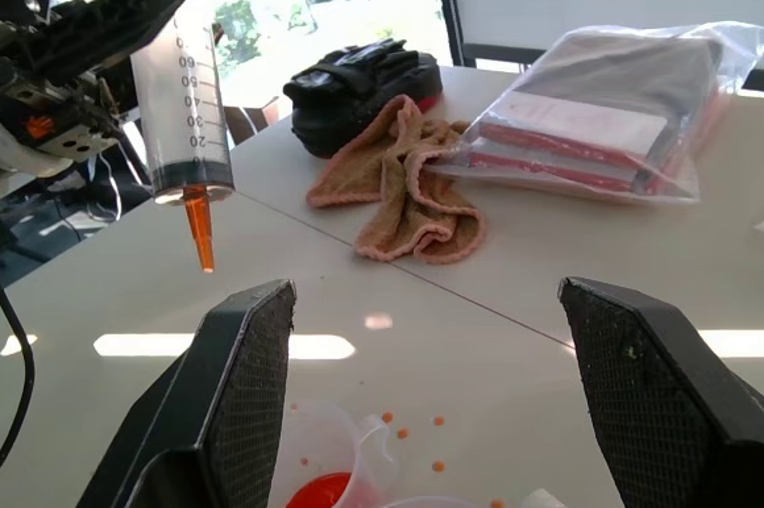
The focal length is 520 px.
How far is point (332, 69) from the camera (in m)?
0.656
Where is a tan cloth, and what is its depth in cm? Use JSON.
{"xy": [423, 219], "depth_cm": 49.4}
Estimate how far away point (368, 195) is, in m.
0.565
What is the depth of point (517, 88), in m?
0.535
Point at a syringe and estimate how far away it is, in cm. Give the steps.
Pixel: (177, 80)
Endpoints: (145, 143), (226, 131)
Apparent span = √((226 - 145)² + (143 - 131)²) = 82 px
True span ≈ 3.9 cm
Distance = focal length × true span / apparent span = 520 × 3.9 / 82 = 24.7 cm
